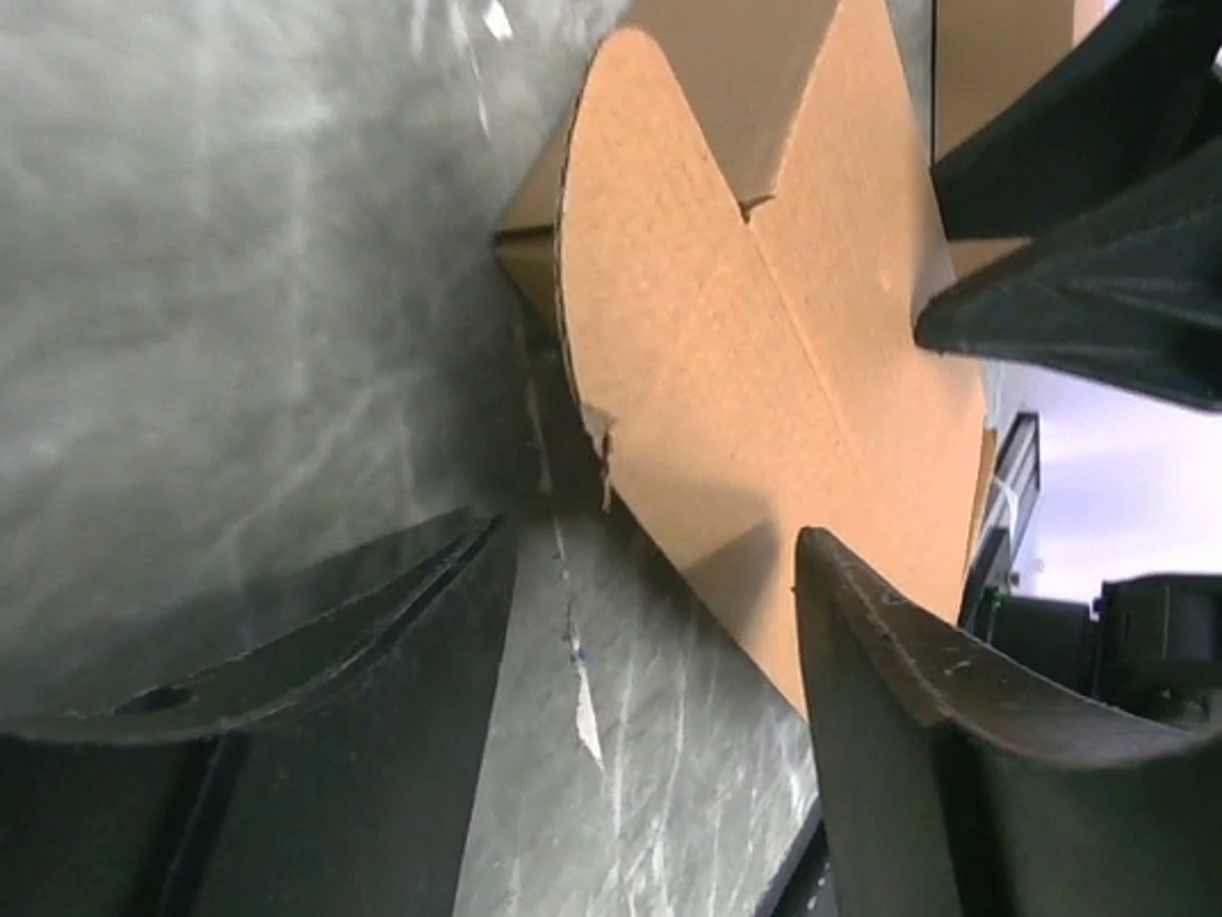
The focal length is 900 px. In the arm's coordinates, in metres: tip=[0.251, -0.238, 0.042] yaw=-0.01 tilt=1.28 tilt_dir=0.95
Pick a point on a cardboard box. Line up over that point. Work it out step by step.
Cardboard box: pixel (726, 242)
Going straight down, the gripper lands at: (650, 542)
Error right in the image ≈ -0.001 m
Error up in the image ≈ 0.048 m
Image right, in the arm's axes = (cos(yaw), sin(yaw)) = (cos(-0.01), sin(-0.01)) = (1.000, -0.010)
Image up, in the arm's axes = (-sin(yaw), cos(yaw)) = (0.010, 1.000)
Move = error right × image right + error up × image up = -0.001 × (1.000, -0.010) + 0.048 × (0.010, 1.000) = (-0.001, 0.048) m
Goal = tip + move = (0.251, -0.238) + (-0.001, 0.048) = (0.250, -0.190) m
Length of the move = √((-0.001)² + 0.048²) = 0.048 m
Lined up already (within 0.02 m)? 0.048 ≥ 0.02, so no
